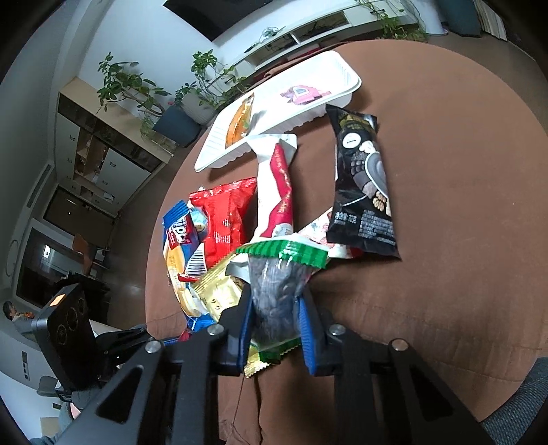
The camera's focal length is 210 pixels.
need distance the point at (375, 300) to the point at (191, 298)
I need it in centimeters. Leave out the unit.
14.9
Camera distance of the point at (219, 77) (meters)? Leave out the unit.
1.466
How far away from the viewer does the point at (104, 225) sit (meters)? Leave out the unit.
3.453
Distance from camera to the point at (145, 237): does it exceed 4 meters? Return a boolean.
False
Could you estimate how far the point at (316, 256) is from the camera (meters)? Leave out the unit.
0.091
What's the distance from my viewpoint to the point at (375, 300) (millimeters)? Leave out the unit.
115
